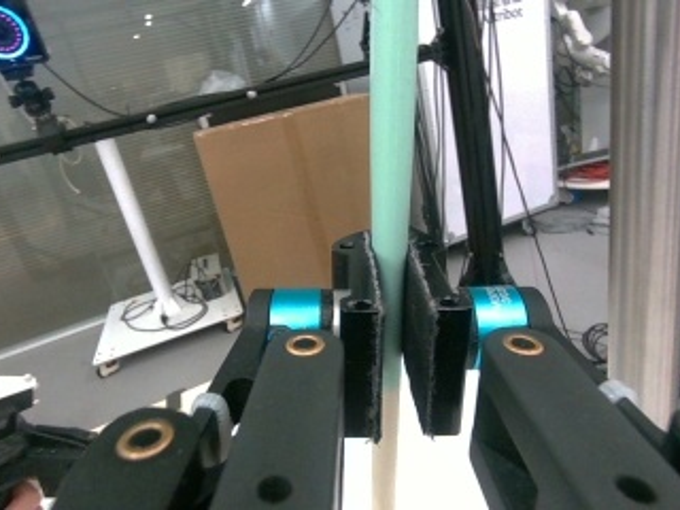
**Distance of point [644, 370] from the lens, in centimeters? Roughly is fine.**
About 14 cm.

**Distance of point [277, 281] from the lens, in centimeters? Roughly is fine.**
About 206 cm.

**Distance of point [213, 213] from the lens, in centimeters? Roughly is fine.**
About 263 cm.

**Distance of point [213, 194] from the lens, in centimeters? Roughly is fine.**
About 189 cm.

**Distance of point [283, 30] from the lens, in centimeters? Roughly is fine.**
About 254 cm.

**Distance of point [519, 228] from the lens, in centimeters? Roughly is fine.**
About 250 cm.

